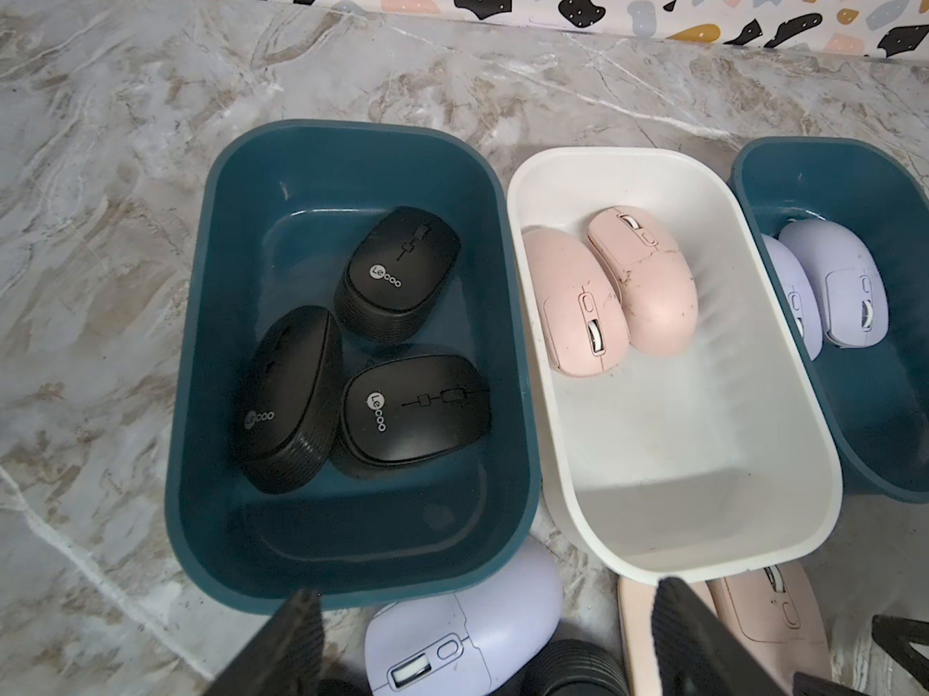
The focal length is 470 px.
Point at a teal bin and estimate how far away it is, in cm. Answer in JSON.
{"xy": [420, 531], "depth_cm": 26.1}
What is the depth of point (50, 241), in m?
0.29
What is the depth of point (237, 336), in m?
0.27
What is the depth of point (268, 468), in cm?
22.8
